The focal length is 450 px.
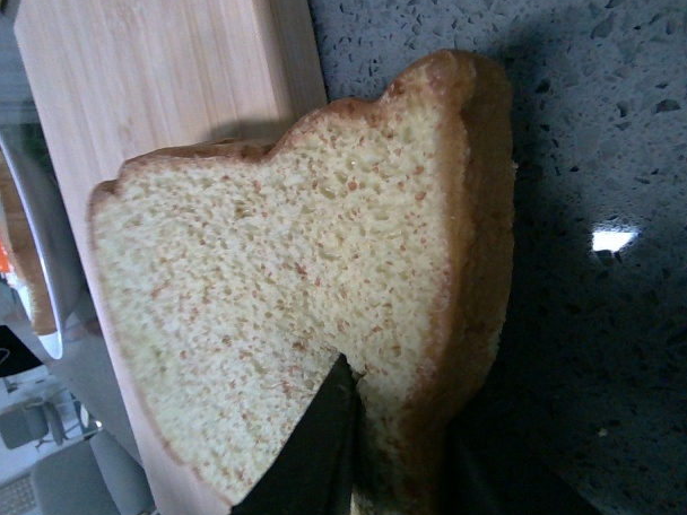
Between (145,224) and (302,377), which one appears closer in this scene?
(302,377)

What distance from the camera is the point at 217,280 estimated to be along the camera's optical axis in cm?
11.5

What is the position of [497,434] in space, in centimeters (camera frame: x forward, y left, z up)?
(7.3, -2.5, -2.9)

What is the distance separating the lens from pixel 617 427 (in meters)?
0.087

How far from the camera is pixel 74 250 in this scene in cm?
33.6

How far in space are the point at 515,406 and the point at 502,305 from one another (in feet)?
0.130

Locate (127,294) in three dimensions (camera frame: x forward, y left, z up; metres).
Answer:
(0.149, 0.072, -0.012)

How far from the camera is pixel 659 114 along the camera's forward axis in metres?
0.070

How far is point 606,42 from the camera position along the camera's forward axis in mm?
72

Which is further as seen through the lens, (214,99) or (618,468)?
(214,99)

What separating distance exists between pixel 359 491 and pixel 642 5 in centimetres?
9.6

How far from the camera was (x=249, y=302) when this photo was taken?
10.8 cm

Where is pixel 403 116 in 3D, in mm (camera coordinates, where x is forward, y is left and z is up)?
(67, -9, 21)

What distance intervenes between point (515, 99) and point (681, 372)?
0.057 metres

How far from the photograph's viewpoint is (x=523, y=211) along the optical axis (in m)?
0.089

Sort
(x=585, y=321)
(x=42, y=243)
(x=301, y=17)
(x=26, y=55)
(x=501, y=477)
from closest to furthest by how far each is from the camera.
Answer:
(x=501, y=477) < (x=585, y=321) < (x=301, y=17) < (x=26, y=55) < (x=42, y=243)

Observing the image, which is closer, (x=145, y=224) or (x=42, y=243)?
(x=145, y=224)

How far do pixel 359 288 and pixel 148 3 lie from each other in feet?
0.416

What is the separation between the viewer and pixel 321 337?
0.309 feet

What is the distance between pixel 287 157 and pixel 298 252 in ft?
0.063

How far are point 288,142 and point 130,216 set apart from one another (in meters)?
0.072

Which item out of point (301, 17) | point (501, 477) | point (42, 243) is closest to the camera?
point (501, 477)

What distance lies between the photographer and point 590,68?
75mm
